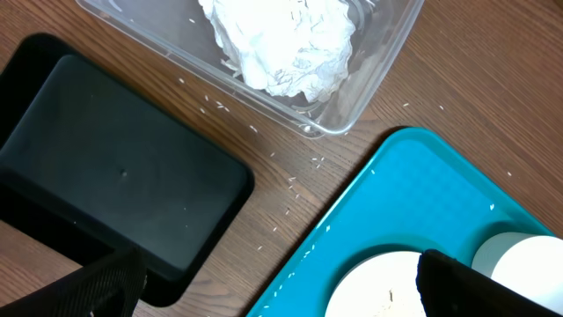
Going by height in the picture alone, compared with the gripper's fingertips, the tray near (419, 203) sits higher.
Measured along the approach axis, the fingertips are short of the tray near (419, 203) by 22.8 cm.
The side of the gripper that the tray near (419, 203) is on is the right.
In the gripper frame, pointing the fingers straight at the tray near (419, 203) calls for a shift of 17.3 cm to the right and 13.7 cm down.
